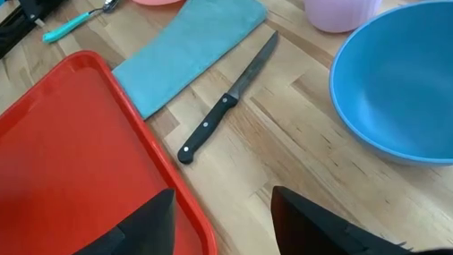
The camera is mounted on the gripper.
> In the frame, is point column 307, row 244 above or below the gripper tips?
below
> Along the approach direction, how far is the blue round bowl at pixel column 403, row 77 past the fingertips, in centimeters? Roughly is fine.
20 centimeters
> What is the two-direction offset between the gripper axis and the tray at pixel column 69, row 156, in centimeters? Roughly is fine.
20 centimeters left, then 11 centimeters down
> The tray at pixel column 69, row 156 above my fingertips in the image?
yes
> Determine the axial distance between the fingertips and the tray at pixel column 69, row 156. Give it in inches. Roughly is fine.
12 inches
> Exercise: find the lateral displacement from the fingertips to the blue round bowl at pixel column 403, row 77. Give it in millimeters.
201 millimeters right
